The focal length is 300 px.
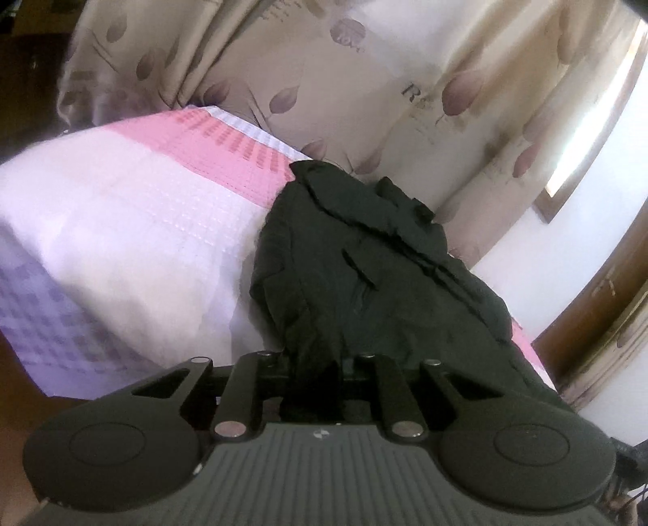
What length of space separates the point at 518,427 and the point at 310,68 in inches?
28.76

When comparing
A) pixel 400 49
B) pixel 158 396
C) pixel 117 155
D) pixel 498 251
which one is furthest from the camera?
pixel 498 251

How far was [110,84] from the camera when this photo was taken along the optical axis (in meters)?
0.538

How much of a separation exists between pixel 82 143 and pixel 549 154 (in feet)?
3.293

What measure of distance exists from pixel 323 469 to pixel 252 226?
26.3 centimetres

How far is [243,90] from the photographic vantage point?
0.595 metres

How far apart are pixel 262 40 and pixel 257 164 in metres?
0.326

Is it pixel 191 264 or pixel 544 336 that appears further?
pixel 544 336

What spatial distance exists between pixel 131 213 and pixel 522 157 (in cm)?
82.9

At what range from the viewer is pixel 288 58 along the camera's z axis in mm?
556

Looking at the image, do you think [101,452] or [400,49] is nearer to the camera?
[101,452]

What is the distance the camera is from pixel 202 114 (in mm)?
484

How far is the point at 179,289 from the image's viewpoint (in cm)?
17.2

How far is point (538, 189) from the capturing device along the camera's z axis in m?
0.711

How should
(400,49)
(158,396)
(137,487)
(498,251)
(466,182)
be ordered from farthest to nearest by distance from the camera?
(498,251) > (466,182) > (400,49) > (158,396) > (137,487)

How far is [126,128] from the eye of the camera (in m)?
0.276

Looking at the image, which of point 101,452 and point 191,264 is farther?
point 191,264

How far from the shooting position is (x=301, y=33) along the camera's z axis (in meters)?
0.509

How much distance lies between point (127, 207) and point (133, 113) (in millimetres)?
653

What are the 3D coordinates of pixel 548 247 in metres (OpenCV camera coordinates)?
(0.797, -0.086, 0.840)

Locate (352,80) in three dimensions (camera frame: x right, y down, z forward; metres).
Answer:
(0.073, -0.445, 0.598)

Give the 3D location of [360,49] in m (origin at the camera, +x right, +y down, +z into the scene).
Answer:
(0.089, -0.510, 0.551)

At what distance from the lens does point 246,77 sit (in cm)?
56.8
